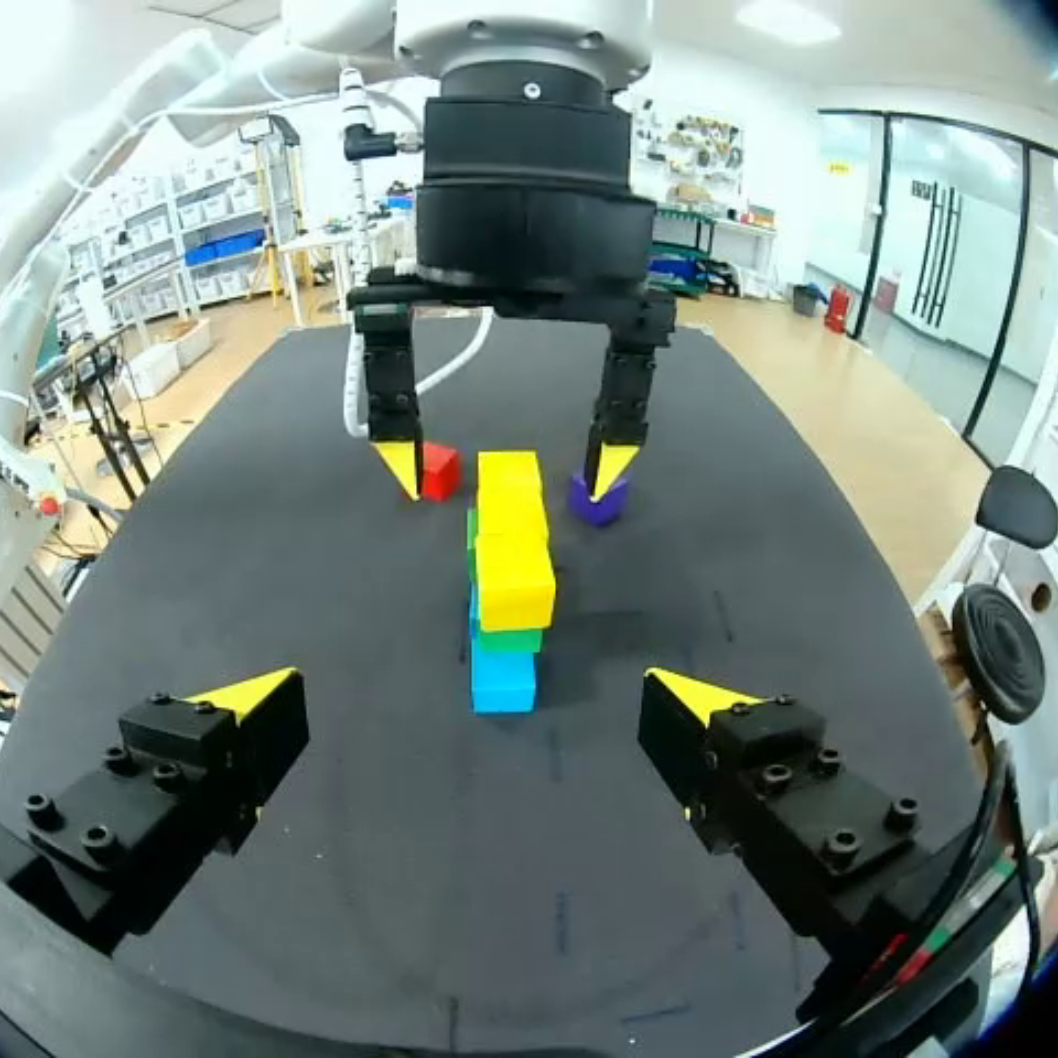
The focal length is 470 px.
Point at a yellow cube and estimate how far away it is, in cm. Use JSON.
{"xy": [512, 563], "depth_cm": 18.9}
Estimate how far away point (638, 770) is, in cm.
19.8
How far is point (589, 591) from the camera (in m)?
0.287
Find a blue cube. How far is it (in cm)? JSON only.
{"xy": [503, 677], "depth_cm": 21.3}
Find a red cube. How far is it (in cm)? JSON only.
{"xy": [439, 461], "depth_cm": 34.3}
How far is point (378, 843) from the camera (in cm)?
17.3
